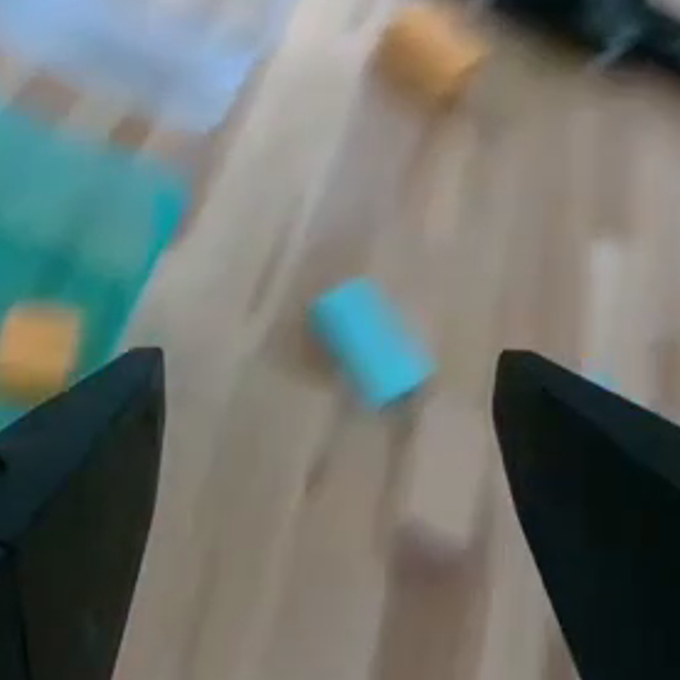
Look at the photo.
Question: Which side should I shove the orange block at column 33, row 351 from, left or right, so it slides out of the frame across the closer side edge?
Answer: Right.

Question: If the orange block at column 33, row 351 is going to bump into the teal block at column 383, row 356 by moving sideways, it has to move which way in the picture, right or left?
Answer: Right.

